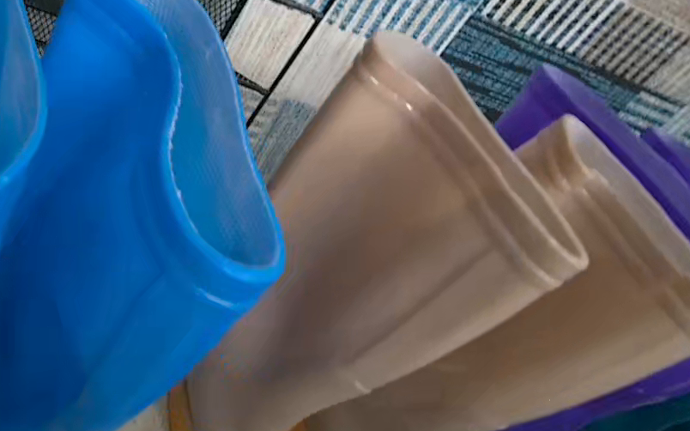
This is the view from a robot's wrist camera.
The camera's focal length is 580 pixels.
1. Calculate the distance from point <21, 180> to point <228, 219>. Measure in metres.
0.063m
2. Which object lies further away from the lens, point <255, 101> or point <228, 219>?
Point <255, 101>
3. What's the straight distance from point <646, 55> over to point <677, 92>, in metres?
0.083m
4. What distance is point <334, 110> from the camera at, in metres?
0.325m
5. Answer this for the image: point <1, 215> closer to the camera than point <677, 92>?
Yes
6. Depth comparison between point <21, 180> and point <646, 55>: which is farther?
Point <646, 55>
